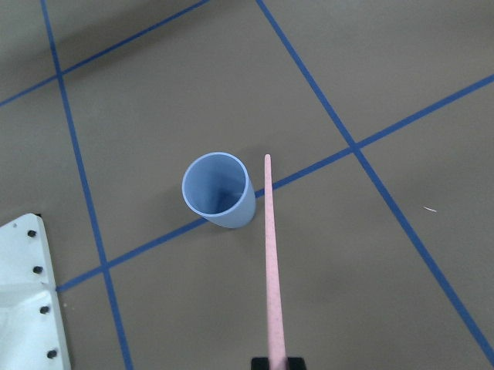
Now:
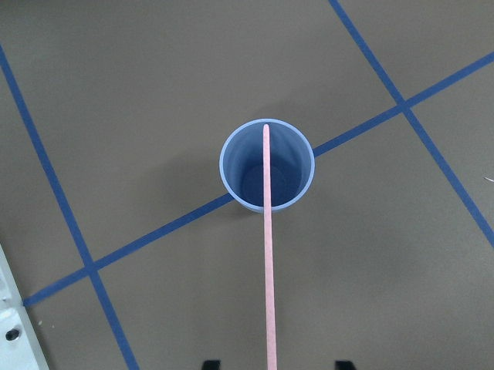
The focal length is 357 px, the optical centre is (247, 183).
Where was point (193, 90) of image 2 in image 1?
[192, 137]
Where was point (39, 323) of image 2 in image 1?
[64, 305]
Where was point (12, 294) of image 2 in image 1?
[49, 281]
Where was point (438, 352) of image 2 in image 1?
[371, 357]
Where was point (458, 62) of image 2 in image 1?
[405, 111]
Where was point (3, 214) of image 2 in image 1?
[53, 224]
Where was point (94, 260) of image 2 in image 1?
[108, 260]
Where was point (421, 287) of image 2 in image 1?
[359, 299]
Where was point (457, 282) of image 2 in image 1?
[392, 296]
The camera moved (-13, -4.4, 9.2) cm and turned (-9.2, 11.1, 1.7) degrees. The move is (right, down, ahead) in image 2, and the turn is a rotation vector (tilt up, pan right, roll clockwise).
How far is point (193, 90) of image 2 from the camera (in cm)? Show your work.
Same point in image 1: (192, 137)
Lens distortion: small
With the camera's turn undone = (192, 137) rotated by (9.2, -11.1, -1.7) degrees = (112, 76)
Shift in x = 112 − 193 = -81 px
Pixels from centre = 112 − 247 = -135 px
Depth = (focal length × move right − pixels from centre × move ahead) / shift = (357 × (-13) − (-135) × 9.2) / (-81) = (-4641 − (-1242)) / (-81) = -3399 / (-81) = 42.0 cm
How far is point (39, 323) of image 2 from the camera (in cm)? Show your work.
Same point in image 1: (64, 305)
Lens distortion: small
With the camera's turn undone = (64, 305) rotated by (9.2, -11.1, -1.7) degrees = (-20, 262)
Shift in y = 262 − 323 = -61 px
Pixels from centre = 262 − 183 = 79 px
Depth = (focal length × move down − pixels from centre × move ahead) / shift = (357 × (-4.4) − 79 × 9.2) / (-61) = (-1570.8 − 726.8) / (-61) = -2297.6 / (-61) = 37.7 cm
